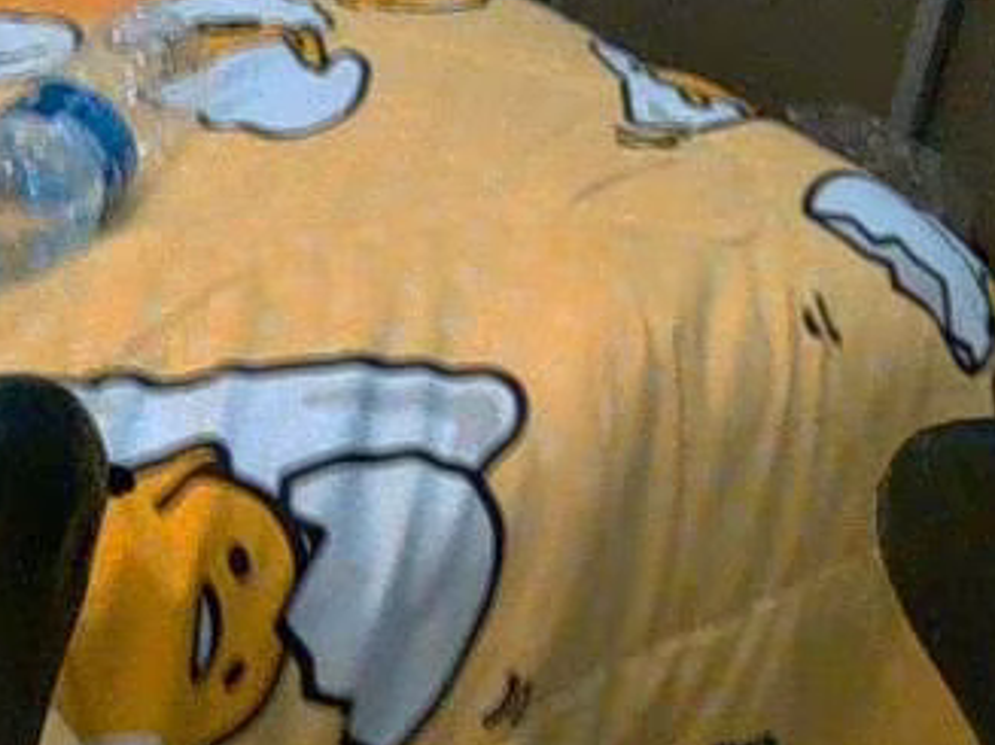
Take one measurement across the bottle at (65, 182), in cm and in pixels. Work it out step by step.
True span ≈ 6.2 cm
Edges: (6, 111), (101, 226)
Span in the image = √((101 - 6)² + (226 - 111)²) = 149 px
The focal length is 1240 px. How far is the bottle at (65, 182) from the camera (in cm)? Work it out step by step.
Depth = focal length · true span / span in the image = 1240 · 6.2 / 149 = 51.6 cm
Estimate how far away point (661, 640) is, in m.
0.520
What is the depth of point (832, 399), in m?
0.548
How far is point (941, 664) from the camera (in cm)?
9.7
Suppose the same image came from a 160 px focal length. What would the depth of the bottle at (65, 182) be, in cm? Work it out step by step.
Depth = focal length · true span / span in the image = 160 · 6.2 / 149 = 6.7 cm
